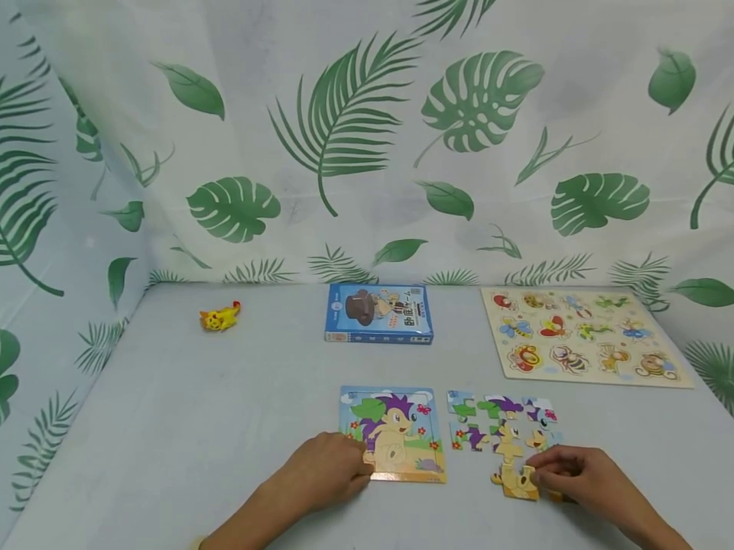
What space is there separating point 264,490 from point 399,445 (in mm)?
217

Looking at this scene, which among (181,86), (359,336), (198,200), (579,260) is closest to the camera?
(181,86)

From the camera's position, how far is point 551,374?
0.636 meters

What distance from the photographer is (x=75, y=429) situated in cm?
52.2

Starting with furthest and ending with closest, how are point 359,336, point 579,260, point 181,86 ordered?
point 579,260 → point 359,336 → point 181,86

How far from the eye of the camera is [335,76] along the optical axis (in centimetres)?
45.9

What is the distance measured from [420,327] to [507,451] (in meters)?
0.241

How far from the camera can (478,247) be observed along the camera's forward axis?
27.29 inches

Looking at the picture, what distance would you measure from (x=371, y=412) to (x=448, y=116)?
47.9cm

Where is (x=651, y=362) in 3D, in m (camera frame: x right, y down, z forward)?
(0.480, 0.164, 0.662)

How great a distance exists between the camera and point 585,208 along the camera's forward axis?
635mm

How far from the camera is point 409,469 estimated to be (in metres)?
0.514

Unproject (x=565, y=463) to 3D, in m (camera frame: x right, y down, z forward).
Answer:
(0.261, 0.277, 0.509)

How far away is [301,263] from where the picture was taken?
28.84 inches

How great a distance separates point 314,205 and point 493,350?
418 millimetres

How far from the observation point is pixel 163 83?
0.438 meters

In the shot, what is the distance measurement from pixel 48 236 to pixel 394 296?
21.32 inches

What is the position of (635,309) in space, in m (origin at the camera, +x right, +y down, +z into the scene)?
(0.519, 0.074, 0.756)

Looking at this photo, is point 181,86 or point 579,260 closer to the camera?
point 181,86

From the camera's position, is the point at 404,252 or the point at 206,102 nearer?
the point at 206,102

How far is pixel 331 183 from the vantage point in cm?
58.9

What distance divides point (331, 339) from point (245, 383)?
16.6cm

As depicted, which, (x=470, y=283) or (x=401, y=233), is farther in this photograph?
(x=470, y=283)
